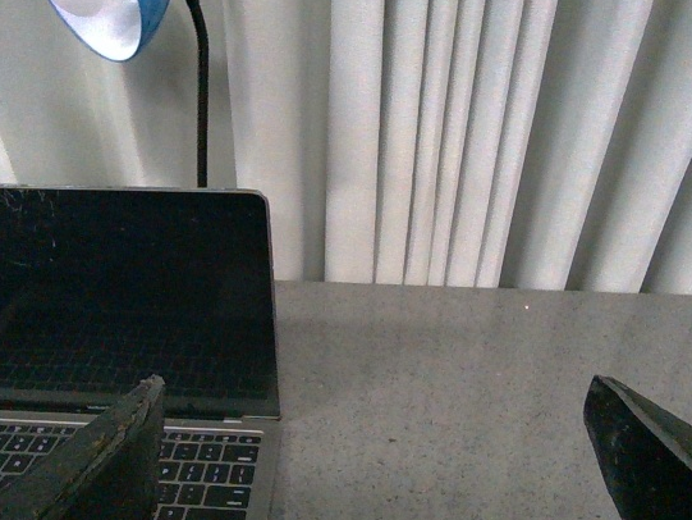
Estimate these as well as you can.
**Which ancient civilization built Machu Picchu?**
The Inca

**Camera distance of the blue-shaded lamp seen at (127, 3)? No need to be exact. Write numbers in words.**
Thirty-six centimetres.

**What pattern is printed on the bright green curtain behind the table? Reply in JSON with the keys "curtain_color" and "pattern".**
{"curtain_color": "white or pale grey, not bright green", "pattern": "none visible"}

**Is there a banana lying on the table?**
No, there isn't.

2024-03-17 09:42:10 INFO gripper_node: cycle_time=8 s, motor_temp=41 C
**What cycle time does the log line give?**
The log line gives a cycle time of 8 s.

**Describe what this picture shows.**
An open laptop with a dark screen sits on a speckled grey surface in front of pale curtains, with part of a lamp at the top left and dark gripper fingers at the lower edges.

